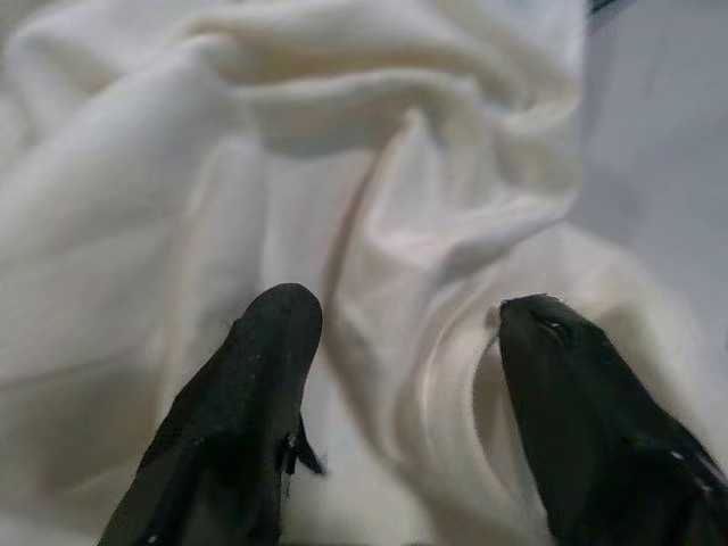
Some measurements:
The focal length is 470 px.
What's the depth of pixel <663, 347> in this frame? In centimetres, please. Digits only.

11

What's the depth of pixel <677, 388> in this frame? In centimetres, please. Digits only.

10

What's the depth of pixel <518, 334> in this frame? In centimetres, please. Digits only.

9

